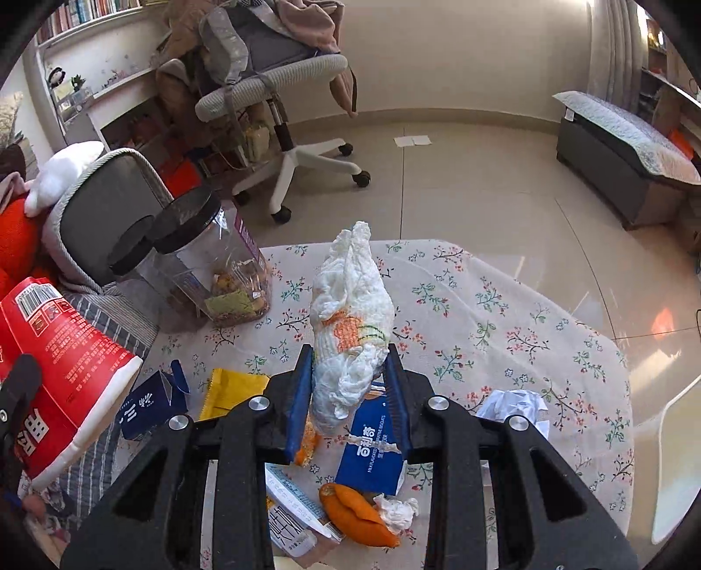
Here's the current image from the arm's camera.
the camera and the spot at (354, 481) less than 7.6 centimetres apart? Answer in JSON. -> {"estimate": false}
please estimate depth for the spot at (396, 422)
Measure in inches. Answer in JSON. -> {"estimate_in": 3.1}
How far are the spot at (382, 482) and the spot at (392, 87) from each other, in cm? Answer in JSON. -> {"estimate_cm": 165.4}
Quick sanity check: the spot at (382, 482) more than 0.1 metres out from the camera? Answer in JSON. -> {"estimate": true}
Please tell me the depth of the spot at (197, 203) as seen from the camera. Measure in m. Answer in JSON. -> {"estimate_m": 0.240}
